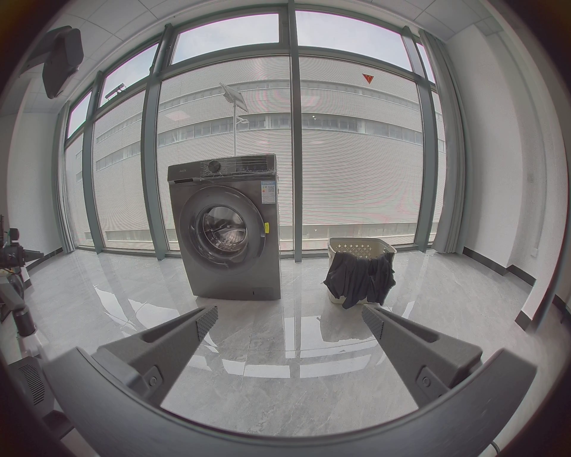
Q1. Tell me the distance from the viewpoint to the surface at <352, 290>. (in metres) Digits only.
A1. 0.74

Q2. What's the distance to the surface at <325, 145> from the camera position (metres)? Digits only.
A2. 1.27

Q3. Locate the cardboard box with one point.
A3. not found

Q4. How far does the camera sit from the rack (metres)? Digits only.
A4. not in the image

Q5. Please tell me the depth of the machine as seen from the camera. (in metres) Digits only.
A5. 0.81

